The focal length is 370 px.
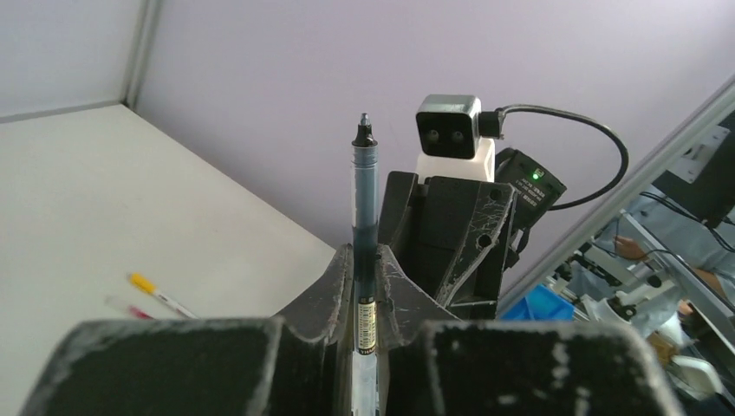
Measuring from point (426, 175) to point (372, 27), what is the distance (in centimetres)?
55.2

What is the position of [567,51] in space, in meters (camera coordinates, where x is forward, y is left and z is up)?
(0.654, -0.350, 0.280)

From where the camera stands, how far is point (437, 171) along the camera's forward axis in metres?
0.28

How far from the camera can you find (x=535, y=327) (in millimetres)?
34

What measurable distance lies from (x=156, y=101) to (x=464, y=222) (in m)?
0.92

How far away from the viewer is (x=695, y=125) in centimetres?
62.7

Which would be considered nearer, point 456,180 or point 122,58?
point 456,180

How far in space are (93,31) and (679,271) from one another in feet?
4.17

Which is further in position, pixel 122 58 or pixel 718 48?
pixel 122 58

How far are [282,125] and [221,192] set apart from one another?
203 mm

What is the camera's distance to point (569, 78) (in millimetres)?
670

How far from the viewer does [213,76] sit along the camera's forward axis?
84.6cm

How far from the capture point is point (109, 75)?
83.4 centimetres

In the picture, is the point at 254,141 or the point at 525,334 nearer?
the point at 525,334

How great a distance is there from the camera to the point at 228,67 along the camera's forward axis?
828 millimetres

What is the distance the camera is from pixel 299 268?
762 millimetres

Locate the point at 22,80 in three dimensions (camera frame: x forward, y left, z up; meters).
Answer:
(0.669, 0.628, 0.234)

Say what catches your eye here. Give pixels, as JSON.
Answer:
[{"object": "blue container", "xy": [542, 305]}]
